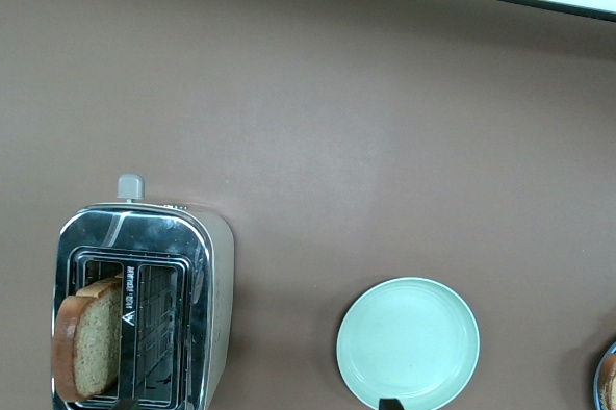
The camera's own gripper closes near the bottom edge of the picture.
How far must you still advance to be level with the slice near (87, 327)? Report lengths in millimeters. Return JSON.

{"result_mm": 192}

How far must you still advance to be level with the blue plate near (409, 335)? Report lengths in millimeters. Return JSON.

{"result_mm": 400}

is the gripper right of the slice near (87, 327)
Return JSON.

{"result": true}

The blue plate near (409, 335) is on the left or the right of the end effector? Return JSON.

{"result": "right"}

